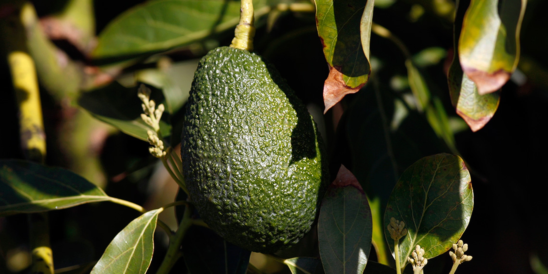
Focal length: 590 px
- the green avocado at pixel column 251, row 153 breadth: 6 centimetres.
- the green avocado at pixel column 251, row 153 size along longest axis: 10 centimetres.
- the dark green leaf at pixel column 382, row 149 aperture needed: 6 centimetres.
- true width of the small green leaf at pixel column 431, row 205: 4 centimetres.
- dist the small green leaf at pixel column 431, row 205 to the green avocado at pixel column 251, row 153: 9 centimetres.
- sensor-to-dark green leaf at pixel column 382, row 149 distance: 35 centimetres.
